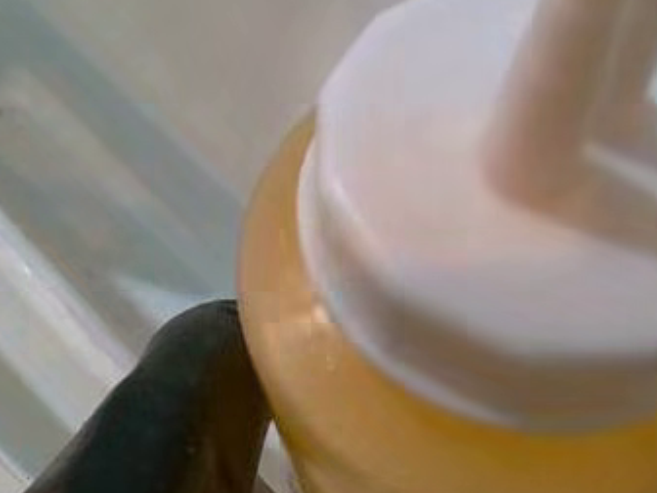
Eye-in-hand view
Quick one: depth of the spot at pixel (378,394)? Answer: 63 millimeters
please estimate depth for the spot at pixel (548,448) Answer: 60 millimeters
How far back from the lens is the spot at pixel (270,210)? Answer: 74 millimeters
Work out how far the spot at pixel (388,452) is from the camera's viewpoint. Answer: 63 millimeters
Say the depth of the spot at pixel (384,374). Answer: 63 millimeters
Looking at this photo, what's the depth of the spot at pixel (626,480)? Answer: 61 millimeters
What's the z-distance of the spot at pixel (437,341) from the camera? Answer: 56 millimeters
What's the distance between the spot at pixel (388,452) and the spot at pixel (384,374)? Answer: 6 millimeters
